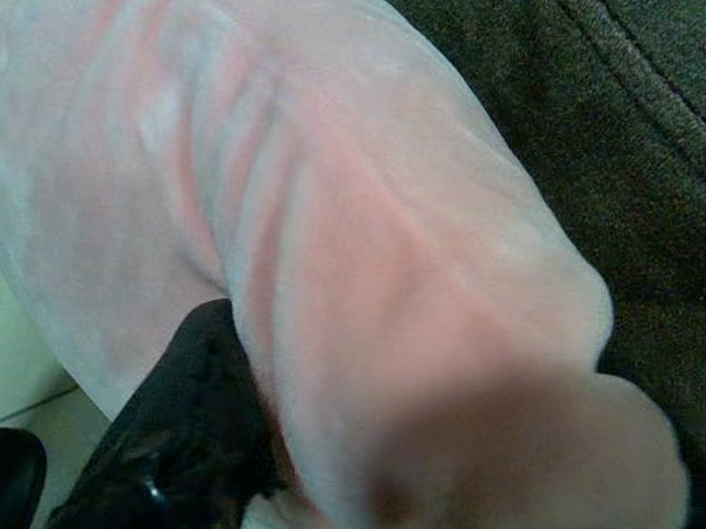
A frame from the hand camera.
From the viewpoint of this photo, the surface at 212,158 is 0.089 meters away.
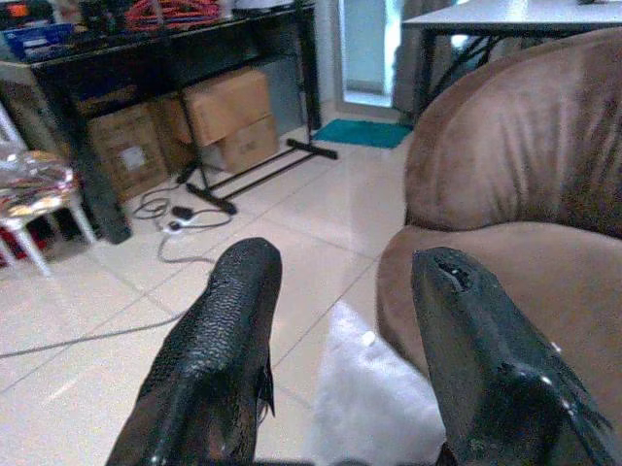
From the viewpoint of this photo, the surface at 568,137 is 0.780 meters away.
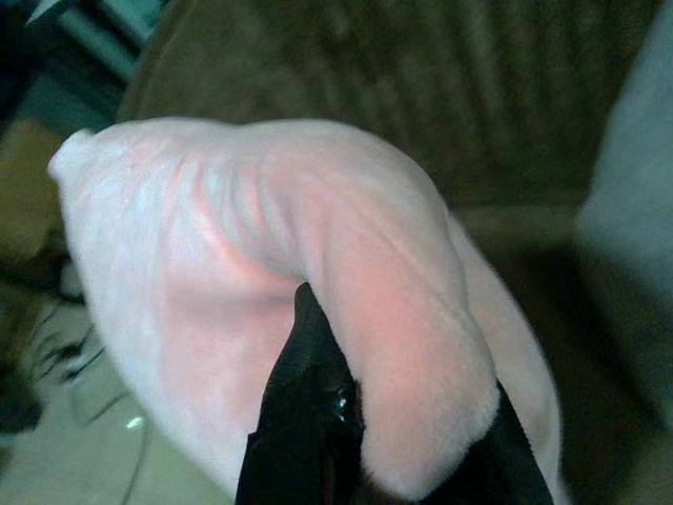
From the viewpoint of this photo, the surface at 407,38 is 0.367 meters away.
